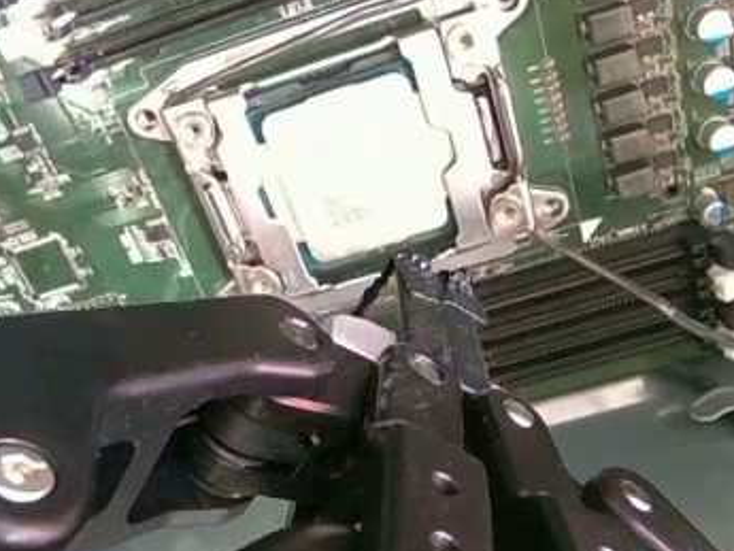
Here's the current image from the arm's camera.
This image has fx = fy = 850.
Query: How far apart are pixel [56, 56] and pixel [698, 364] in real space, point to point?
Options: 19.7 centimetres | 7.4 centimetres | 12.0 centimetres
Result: 19.7 centimetres
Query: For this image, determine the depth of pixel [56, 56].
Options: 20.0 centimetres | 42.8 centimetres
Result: 20.0 centimetres
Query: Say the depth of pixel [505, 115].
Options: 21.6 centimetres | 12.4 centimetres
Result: 21.6 centimetres
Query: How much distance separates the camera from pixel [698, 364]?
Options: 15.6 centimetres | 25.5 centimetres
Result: 25.5 centimetres
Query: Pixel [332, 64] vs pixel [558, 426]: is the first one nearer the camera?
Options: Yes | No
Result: Yes
